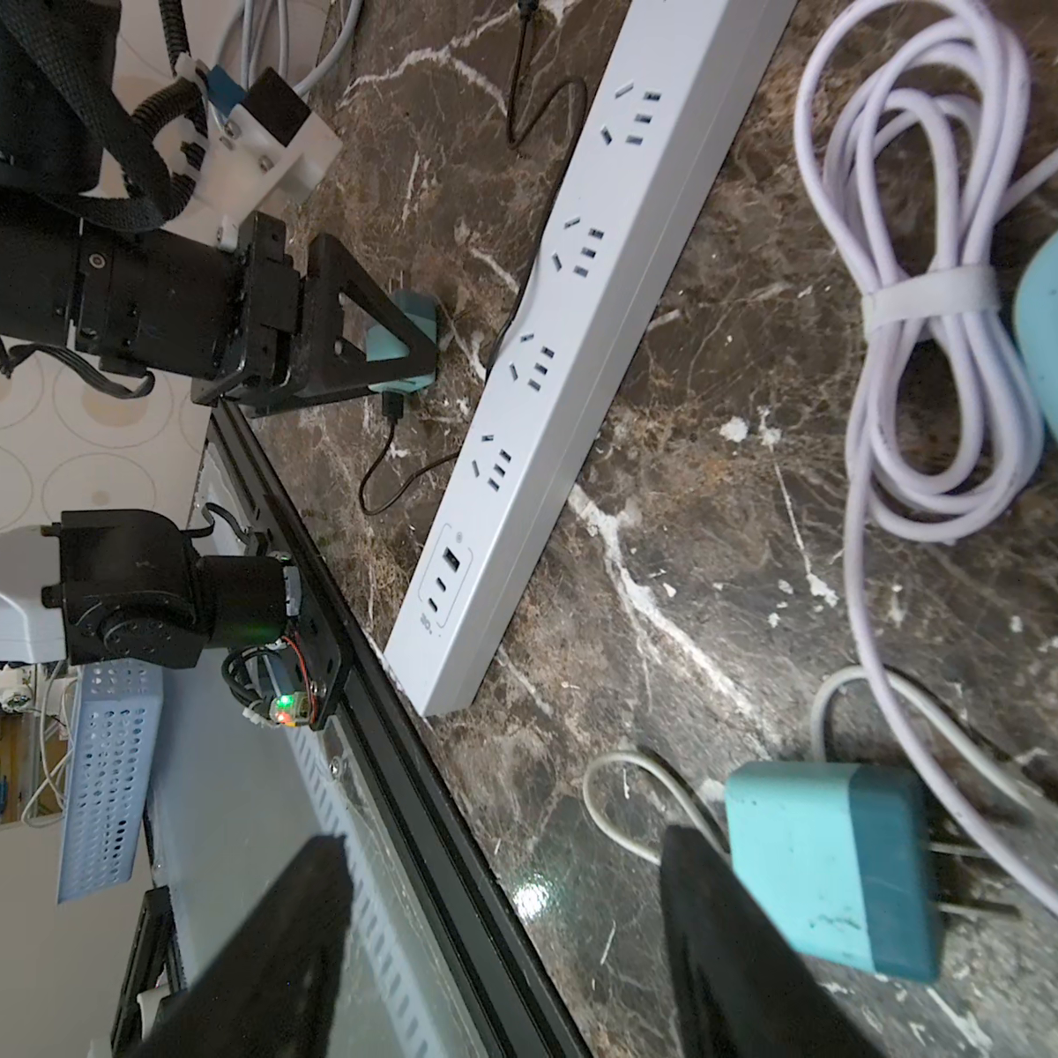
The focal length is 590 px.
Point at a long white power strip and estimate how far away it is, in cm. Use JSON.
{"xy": [690, 53], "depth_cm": 18.8}
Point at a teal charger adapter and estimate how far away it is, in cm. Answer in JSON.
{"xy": [825, 824], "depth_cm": 14.8}
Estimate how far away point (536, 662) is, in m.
0.268
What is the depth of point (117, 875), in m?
0.793
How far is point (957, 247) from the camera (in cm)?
14.3
